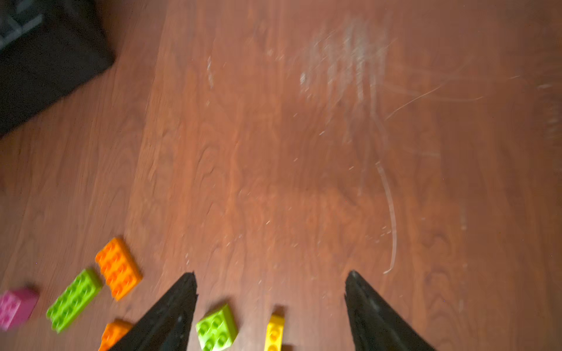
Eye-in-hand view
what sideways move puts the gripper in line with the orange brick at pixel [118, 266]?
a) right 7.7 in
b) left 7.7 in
b)
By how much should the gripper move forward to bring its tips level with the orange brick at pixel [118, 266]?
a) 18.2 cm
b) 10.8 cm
b)
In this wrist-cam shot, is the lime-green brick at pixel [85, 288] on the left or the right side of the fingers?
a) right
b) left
b)
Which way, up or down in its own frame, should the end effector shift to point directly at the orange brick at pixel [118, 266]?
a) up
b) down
b)
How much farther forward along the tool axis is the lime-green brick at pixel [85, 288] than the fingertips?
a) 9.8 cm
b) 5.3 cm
a)
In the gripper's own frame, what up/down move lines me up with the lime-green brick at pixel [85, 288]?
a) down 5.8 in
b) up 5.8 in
a)
